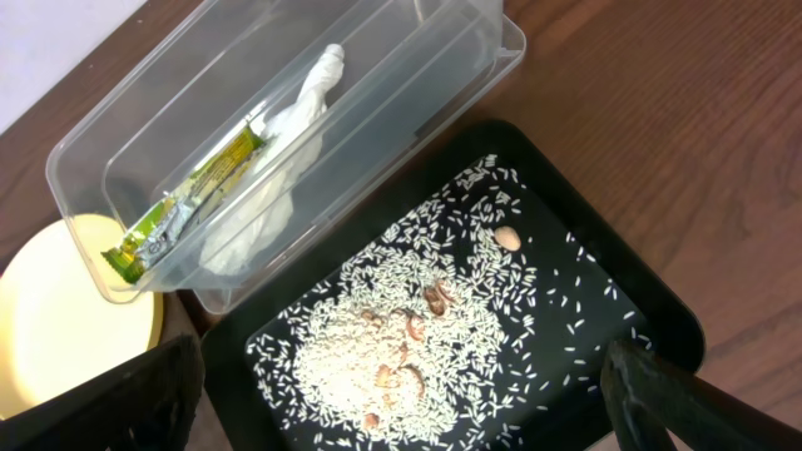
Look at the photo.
Relative to the claw's center line in the wrist camera, how far up or down is the shallow glossy black rectangular tray near column 567, row 427, in cm?

down by 14.3

Estimate how far the shallow glossy black rectangular tray near column 567, row 427 sits to the left or right of the gripper tips. [cm]

right by 10.2

Which way should I jog the tool to line it up with the yellow plate near column 70, row 333, left or right?

left

What is the depth gap between the gripper fingertips and the yellow plate near column 70, row 333, along the approach direction only, in cm? Leave out the unit.

21.0

